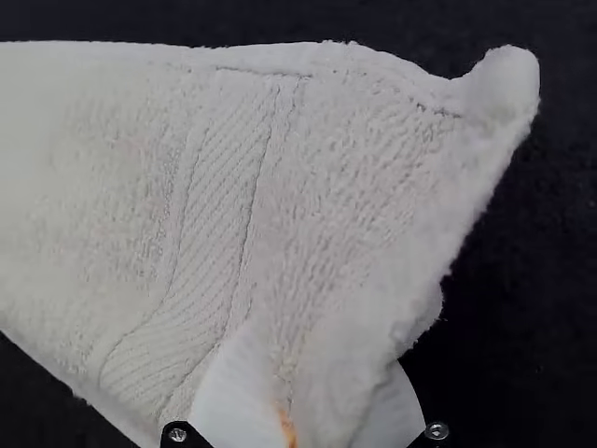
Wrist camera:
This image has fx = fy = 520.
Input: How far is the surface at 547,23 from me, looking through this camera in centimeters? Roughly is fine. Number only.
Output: 13
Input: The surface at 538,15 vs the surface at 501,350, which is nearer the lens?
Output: surface at 501,350
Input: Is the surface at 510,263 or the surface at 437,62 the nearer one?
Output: surface at 510,263
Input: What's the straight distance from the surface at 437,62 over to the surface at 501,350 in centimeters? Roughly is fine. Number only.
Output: 8
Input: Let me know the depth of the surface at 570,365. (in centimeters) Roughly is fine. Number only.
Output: 10
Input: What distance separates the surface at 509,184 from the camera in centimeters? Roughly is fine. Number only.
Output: 12
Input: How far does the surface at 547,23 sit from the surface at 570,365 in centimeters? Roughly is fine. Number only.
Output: 10
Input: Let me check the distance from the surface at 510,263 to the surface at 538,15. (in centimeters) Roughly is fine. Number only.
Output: 8
